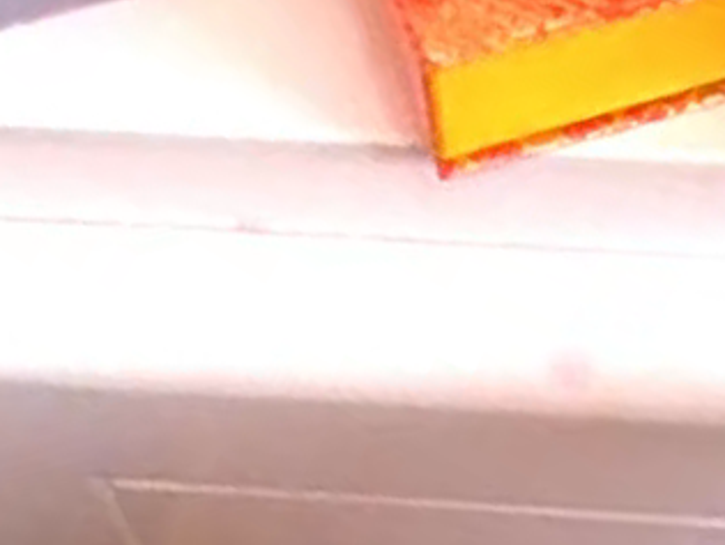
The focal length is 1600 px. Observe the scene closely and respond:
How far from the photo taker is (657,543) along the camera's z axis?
377 mm

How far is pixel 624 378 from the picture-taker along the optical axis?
0.992 ft

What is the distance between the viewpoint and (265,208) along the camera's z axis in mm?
310

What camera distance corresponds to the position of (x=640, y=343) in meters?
0.300
